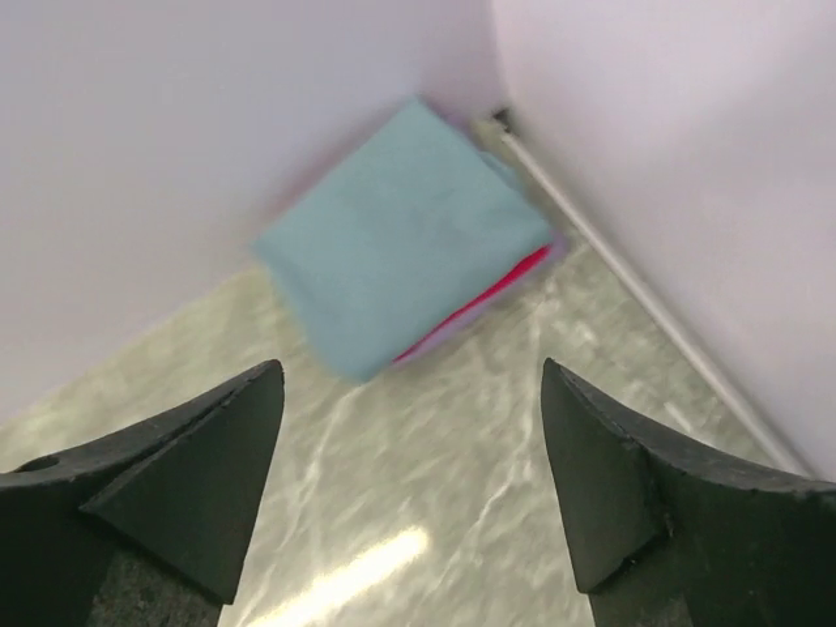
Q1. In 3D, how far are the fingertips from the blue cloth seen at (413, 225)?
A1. 36.9 cm

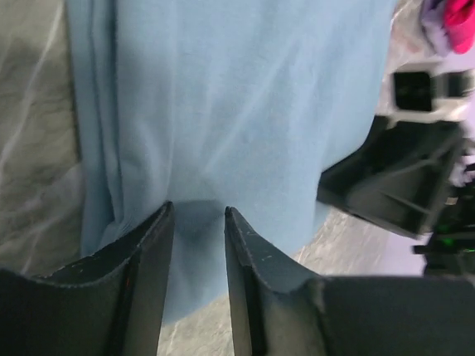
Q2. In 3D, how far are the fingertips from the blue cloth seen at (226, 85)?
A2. 6.9 cm

